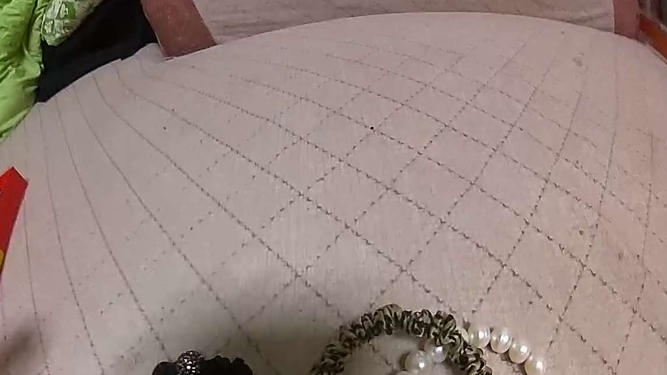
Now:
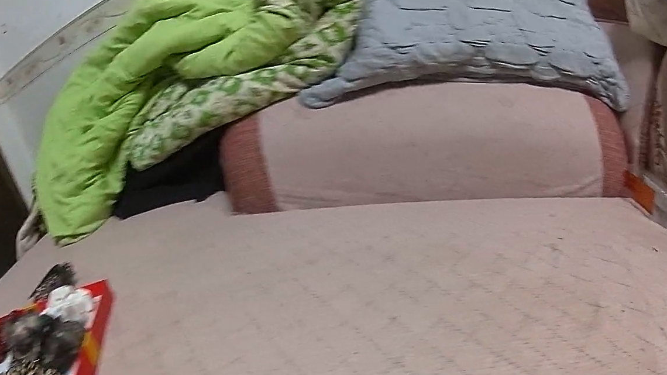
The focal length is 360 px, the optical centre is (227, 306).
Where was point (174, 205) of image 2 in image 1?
[98, 69]
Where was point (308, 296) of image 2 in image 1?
[247, 118]
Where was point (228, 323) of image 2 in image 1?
[143, 173]
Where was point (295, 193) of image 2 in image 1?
[233, 21]
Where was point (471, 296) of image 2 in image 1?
[484, 101]
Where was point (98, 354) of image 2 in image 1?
[4, 255]
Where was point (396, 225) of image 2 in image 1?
[364, 32]
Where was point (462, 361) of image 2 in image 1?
[491, 184]
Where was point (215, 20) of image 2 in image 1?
out of view
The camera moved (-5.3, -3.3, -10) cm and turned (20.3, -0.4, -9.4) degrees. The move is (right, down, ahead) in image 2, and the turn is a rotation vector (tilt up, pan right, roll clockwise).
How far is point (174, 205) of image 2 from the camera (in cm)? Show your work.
In image 1: (98, 69)
Lens distortion: too large to triangulate
Estimated depth ≈ 69.4 cm
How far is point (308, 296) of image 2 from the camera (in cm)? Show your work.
In image 1: (247, 118)
Lens distortion: too large to triangulate
Estimated depth ≈ 37.1 cm
